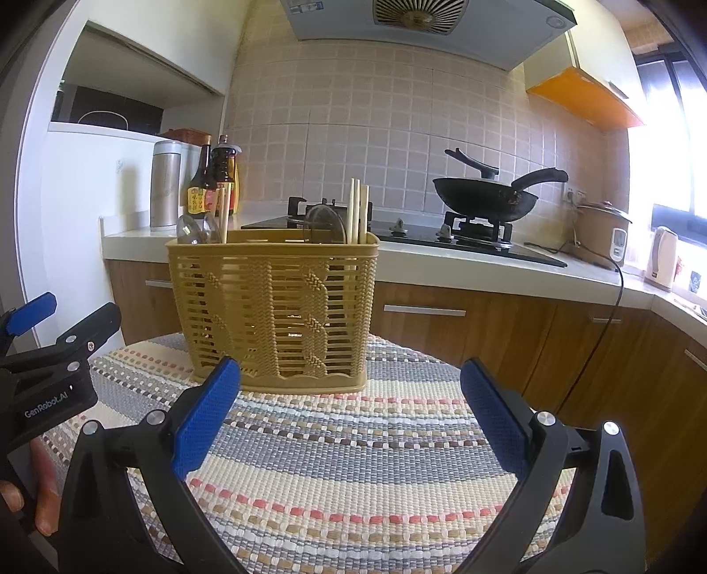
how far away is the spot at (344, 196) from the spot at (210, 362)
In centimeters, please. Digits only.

83.0

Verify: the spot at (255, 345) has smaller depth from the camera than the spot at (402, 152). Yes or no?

yes

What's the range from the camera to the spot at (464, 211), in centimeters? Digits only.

66.5

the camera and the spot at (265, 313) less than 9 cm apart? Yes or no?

no

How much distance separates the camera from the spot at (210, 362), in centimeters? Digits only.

23.6

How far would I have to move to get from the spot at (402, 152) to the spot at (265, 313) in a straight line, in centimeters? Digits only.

88.7

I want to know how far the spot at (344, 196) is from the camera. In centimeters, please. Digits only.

95.1

